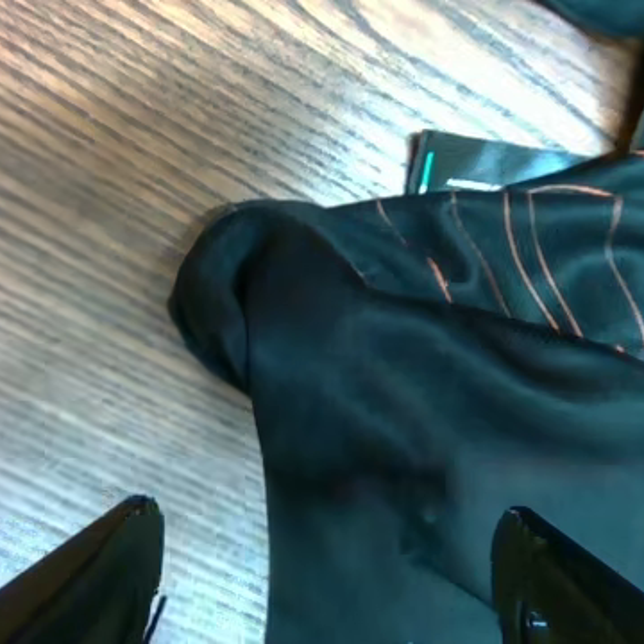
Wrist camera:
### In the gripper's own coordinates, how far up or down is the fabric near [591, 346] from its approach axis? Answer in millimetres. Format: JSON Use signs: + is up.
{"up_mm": 12}

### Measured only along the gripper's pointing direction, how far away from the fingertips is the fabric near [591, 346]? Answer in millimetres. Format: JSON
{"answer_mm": 41}

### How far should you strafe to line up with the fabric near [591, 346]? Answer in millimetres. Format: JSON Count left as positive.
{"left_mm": -57}

